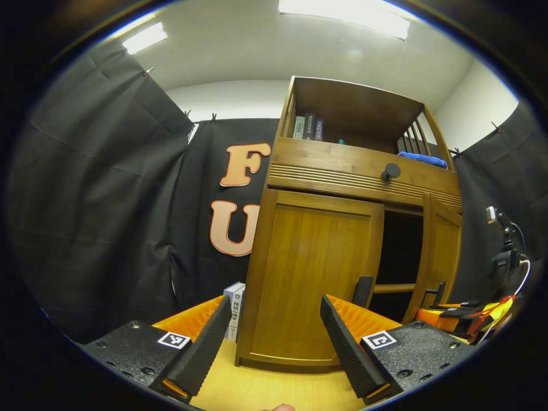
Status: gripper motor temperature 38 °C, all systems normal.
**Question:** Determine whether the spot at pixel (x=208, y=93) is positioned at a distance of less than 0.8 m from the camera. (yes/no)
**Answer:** No

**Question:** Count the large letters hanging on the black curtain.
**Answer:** There are two large letters on the curtain.

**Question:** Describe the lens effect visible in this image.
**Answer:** The image has a wide fisheye look, with curved distortion and dark rounded corners.

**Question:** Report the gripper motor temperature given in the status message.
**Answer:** The gripper motor temperature is 38 °C.

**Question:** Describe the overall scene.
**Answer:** A wooden cabinet with a drawer and an open top shelf stands on a light wooden surface, with one of its doors partly open. Black curtains surround it, with orange-edged letters hanging on the left. The two jaws of a gripper reach in from the bottom of the view.

